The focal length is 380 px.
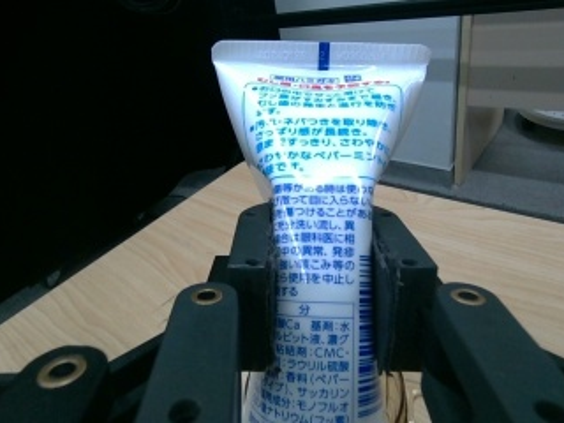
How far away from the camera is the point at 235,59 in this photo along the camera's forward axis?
9.9cm

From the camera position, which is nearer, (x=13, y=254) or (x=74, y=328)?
(x=74, y=328)

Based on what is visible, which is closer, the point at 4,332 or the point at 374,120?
the point at 374,120

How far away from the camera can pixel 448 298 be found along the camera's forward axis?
2.68 inches

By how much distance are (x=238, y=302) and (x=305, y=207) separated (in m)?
0.026

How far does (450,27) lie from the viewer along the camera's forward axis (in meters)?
1.113

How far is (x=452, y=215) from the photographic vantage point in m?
0.418

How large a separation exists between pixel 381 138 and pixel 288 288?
0.041 metres

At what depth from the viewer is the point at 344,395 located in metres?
0.080

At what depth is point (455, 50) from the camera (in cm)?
113.7

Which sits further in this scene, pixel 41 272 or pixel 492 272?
pixel 41 272

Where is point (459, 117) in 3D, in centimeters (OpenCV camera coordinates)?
(58.0, -30.9, 124.6)

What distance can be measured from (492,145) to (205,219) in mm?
1403

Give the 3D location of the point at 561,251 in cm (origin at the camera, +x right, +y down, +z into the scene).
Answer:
(25.6, 3.6, 34.7)

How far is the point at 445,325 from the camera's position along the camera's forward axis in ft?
0.209

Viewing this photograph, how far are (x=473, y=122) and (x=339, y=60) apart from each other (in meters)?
1.409

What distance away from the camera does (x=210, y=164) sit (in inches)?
55.68

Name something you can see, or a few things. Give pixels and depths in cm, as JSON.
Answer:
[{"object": "white toothpaste tube", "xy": [325, 203], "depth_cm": 8.6}]
